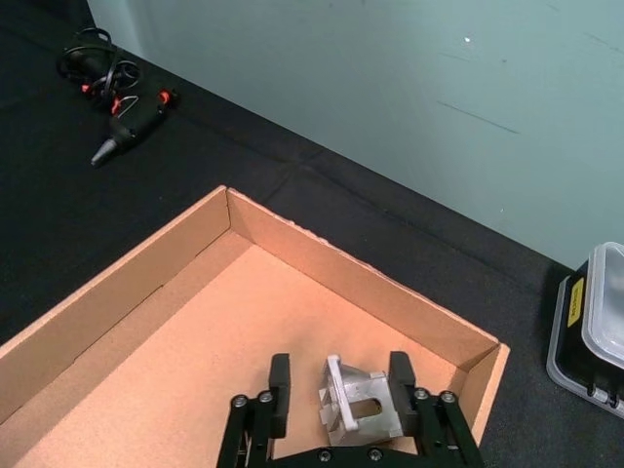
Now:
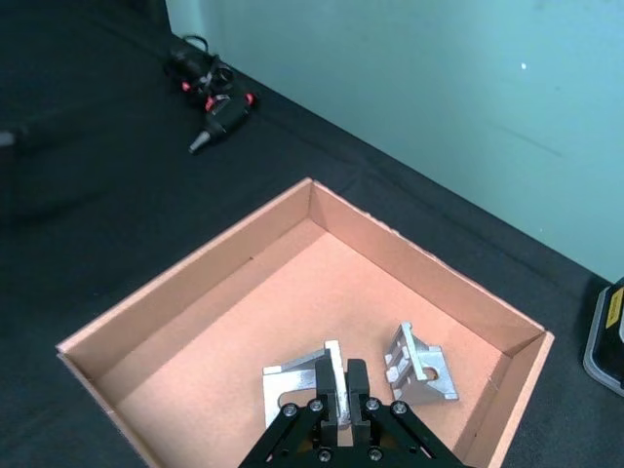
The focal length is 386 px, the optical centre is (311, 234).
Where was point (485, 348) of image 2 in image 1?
[437, 364]
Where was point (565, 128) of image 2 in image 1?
[516, 103]
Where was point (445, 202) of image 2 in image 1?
[388, 196]
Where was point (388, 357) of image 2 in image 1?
[322, 392]
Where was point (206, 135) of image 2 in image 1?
[111, 143]
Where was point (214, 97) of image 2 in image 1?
[122, 99]
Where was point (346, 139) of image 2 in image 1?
[278, 134]
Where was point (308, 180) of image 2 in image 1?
[222, 188]
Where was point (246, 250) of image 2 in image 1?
[151, 278]
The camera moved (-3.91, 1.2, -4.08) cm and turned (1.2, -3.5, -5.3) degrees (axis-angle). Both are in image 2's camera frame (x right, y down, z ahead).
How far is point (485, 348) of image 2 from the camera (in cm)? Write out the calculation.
Same point in image 1: (437, 364)
Lens distortion: small
With the camera's turn undone = (437, 364) rotated by (-1.2, 3.5, 5.3) degrees = (451, 389)
Disparity in y = 389 − 348 = 41 px
Pixels from centre = 389 − 234 = 155 px
Depth = (focal length × move down − pixels from centre × move ahead) / disparity = (386 × 1.2 − 155 × (-4.08)) / 41 = (463.2 − (-632.4)) / 41 = 1095.6 / 41 = 26.7 cm
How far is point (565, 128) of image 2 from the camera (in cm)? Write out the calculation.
Same point in image 1: (516, 103)
Lens distortion: small
With the camera's turn undone = (516, 103) rotated by (-1.2, 3.5, 5.3) degrees = (557, 128)
Disparity in x = 557 − 565 = -8 px, too small to triangulate
Estimated depth ≈ 52.6 cm
